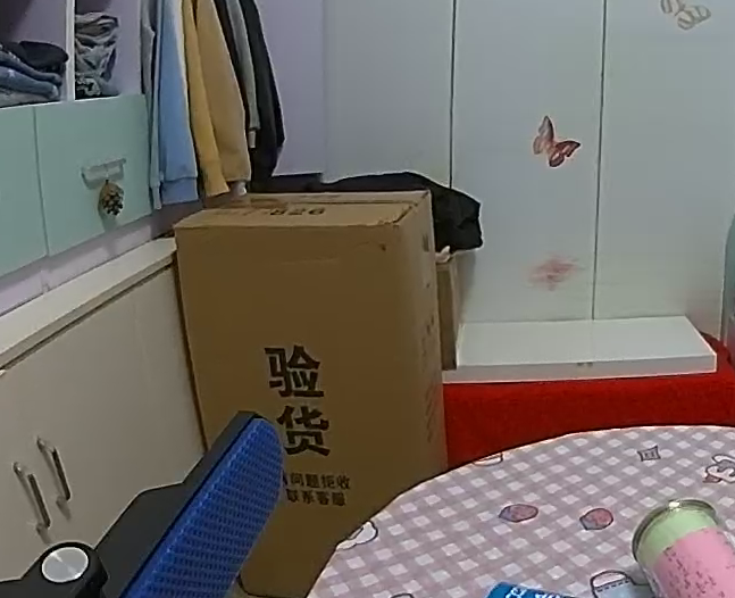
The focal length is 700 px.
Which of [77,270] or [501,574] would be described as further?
[77,270]

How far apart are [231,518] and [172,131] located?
1.33 metres

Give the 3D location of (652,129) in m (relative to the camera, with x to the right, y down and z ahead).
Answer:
(0.744, -0.448, 1.691)

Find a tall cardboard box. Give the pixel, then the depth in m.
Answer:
[318, 364], 1.261 m

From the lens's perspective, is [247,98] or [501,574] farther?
[247,98]

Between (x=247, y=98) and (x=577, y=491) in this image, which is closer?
(x=577, y=491)

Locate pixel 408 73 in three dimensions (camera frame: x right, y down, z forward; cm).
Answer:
(9.4, -58.8, 176.9)

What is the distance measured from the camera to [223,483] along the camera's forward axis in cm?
10.3

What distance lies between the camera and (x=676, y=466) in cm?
59.5

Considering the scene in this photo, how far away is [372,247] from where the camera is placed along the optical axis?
1.17m

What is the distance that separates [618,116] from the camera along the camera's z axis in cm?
169.8

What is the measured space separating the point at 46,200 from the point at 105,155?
0.623 ft

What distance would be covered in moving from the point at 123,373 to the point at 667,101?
4.794ft

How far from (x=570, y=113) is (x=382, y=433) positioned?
990mm

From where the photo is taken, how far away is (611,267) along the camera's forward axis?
5.978 ft

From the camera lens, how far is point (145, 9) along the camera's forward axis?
1295 millimetres

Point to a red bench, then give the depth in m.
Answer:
[593, 412], 1.540 m

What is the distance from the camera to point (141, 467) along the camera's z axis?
115.0 centimetres

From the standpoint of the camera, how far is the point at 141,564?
83 millimetres
